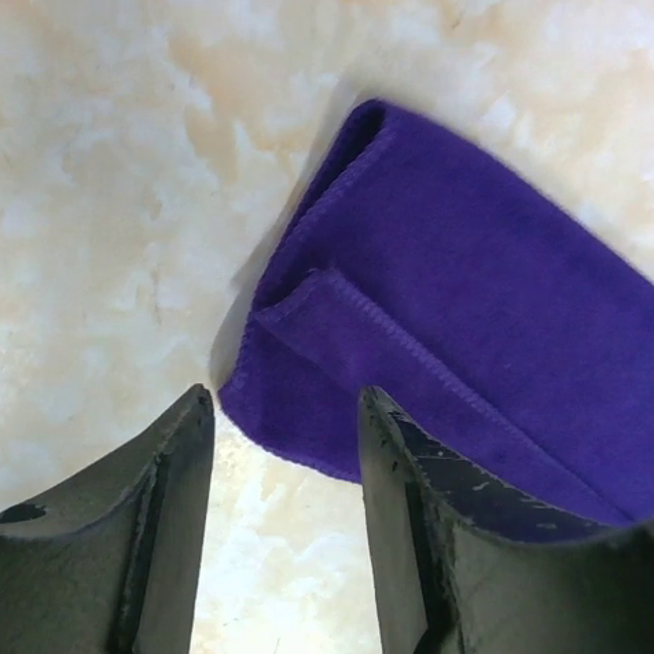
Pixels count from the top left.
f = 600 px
| remaining stroke from the jaw tips to the purple towel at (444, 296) | 88 millimetres. |
| the purple towel left-right relation to gripper | Right. |
